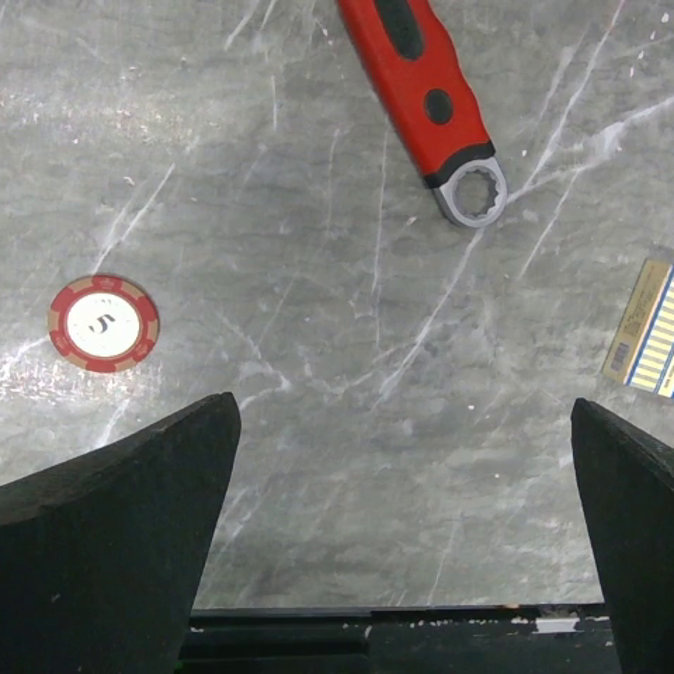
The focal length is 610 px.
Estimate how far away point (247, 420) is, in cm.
27.3
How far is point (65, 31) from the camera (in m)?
0.214
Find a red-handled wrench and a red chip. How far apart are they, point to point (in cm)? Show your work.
Red-handled wrench: pixel (396, 28), depth ~ 23.5 cm
Red chip: pixel (103, 316), depth ~ 24.0 cm
Gap in the image plane ~ 16.2 cm
Depth gap = 24.0 - 23.5 = 0.5 cm
Straight-line distance = sqrt(gap in the image plane**2 + depth gap**2) = sqrt(16.2**2 + 0.5**2) = 16.2 cm
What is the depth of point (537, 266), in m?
0.299
